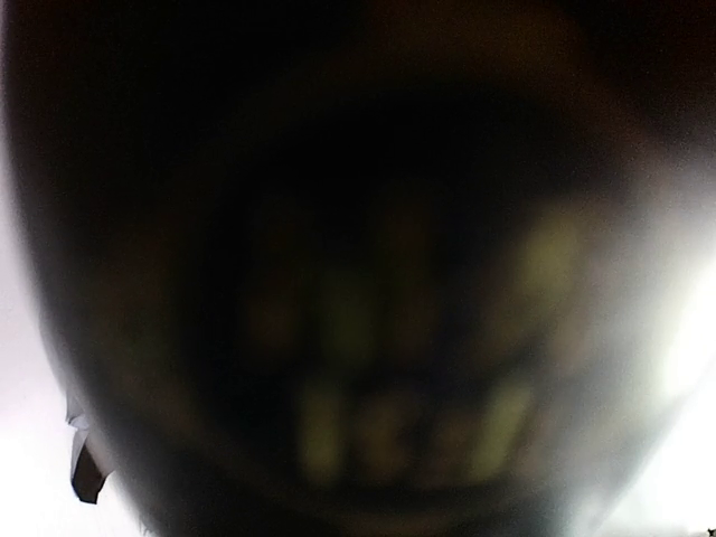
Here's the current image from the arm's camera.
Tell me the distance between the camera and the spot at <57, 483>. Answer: That's 21.0 cm.
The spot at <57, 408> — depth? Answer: 23.2 cm or so.
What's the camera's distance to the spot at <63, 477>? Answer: Close to 21.7 cm.
